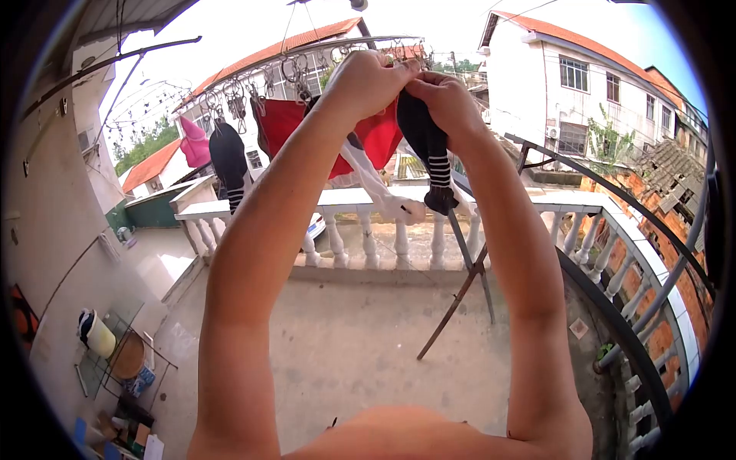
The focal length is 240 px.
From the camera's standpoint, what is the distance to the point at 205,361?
0.156m

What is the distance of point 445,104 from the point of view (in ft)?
0.685

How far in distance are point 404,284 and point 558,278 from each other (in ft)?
5.621

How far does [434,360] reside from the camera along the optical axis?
1.309 m

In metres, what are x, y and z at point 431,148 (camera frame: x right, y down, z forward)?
(0.080, -0.095, 0.259)

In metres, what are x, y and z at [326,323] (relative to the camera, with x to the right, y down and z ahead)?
(-0.280, 0.703, 1.647)

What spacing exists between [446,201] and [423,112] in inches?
4.81

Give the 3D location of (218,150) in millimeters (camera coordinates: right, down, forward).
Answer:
(-205, -110, 271)

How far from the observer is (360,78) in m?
0.171

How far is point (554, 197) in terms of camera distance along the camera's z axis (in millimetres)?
1213

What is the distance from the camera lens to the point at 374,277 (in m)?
1.905

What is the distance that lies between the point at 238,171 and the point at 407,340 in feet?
5.013

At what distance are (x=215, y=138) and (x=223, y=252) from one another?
0.200m

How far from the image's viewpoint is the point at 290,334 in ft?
5.188

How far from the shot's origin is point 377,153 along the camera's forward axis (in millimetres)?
504

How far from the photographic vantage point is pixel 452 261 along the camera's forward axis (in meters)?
1.731
